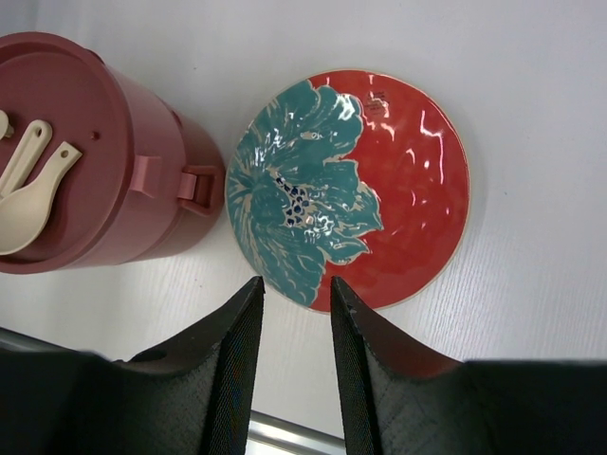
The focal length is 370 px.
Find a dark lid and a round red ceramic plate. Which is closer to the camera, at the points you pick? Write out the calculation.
Dark lid: at (55, 82), depth ≈ 22.4 cm
Round red ceramic plate: at (346, 185), depth ≈ 33.9 cm
Compare the depths: 22.4 < 33.9
Closer to the camera: dark lid
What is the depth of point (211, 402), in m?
0.064
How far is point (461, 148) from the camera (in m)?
0.305
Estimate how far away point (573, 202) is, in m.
0.313
